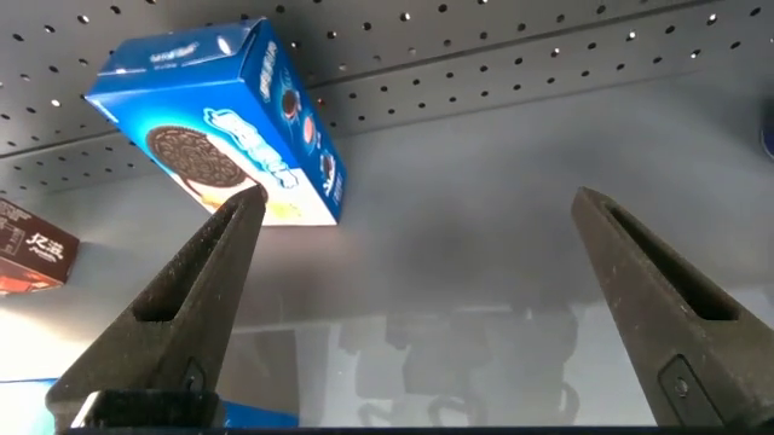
[request] The blue box at x=197, y=90, length end to end?
[reply] Approximately 0.153 m
[request] Which object, the blue box at x=197, y=90 or the brown chocolate-snack box at x=39, y=248, has more distance to the camera?
[reply] The brown chocolate-snack box
